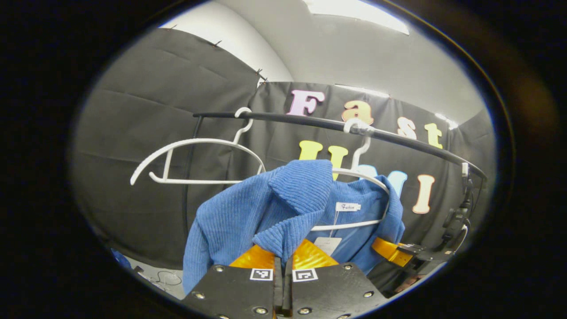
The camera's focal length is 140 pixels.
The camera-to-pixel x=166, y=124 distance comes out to 62 cm.
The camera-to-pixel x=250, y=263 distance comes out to 7 cm.
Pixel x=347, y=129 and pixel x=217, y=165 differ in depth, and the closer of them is pixel x=347, y=129.
